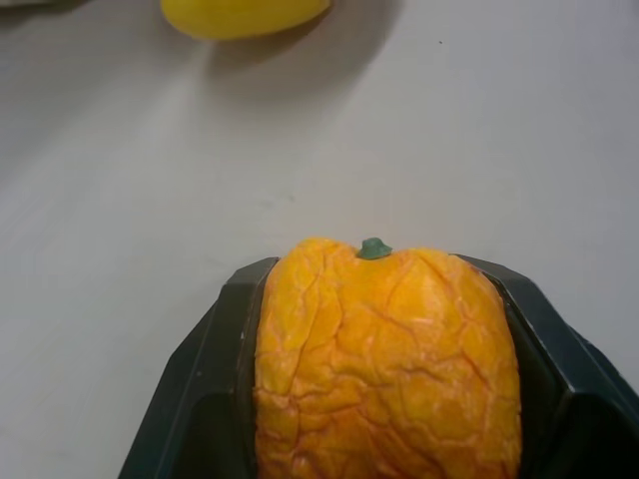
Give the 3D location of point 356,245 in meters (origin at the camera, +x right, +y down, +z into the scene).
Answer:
(0.010, 0.002, 0.109)

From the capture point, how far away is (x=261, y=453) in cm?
6.1

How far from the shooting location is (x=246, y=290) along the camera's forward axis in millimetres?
74

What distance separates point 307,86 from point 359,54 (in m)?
0.022

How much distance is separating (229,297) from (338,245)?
0.023 meters

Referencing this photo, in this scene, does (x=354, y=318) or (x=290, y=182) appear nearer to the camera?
(x=354, y=318)

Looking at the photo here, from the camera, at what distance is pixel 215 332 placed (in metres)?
0.065

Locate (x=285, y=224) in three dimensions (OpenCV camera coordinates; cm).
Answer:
(-1.0, -0.5, 11.5)

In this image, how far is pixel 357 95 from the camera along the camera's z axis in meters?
0.128

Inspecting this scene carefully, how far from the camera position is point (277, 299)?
2.80 inches

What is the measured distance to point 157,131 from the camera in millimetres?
134

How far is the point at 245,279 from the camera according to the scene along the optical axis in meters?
0.078

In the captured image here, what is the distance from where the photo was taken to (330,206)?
0.377 feet

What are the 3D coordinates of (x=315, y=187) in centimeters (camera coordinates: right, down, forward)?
(-0.1, -1.6, 11.8)

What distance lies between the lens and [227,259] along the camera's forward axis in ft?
0.370

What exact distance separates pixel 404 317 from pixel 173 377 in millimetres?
38

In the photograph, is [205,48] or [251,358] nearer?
[251,358]

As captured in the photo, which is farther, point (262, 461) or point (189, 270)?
point (189, 270)

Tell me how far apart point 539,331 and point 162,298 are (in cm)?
9.3

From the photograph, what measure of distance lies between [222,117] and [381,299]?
9.5 centimetres

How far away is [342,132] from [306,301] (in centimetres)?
7.2
